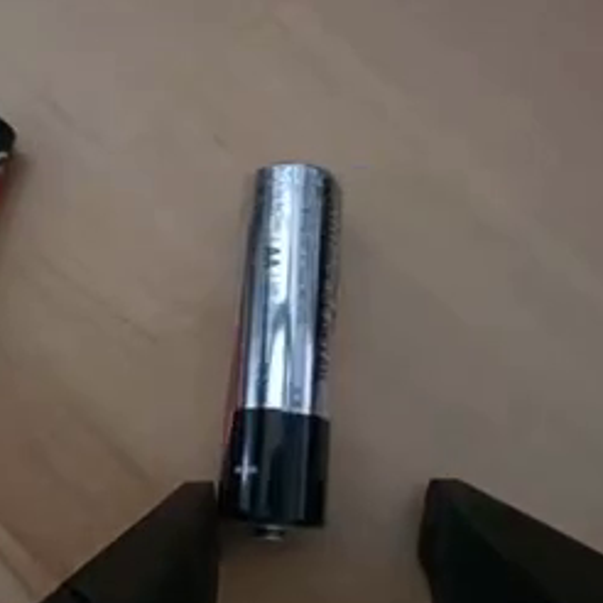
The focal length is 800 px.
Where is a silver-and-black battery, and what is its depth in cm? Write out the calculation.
Pixel: (280, 339)
Opposite edges: (270, 538), (287, 165)
Size in pixels = √((287 - 270)² + (538 - 165)²) = 373 px
Real size ≈ 5.1 cm
Distance from the camera = focal length · real size / size in pixels = 800 · 5.1 / 373 = 10.9 cm
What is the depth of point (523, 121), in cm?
11.8
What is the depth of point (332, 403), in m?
0.11
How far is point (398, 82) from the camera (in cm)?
12.0
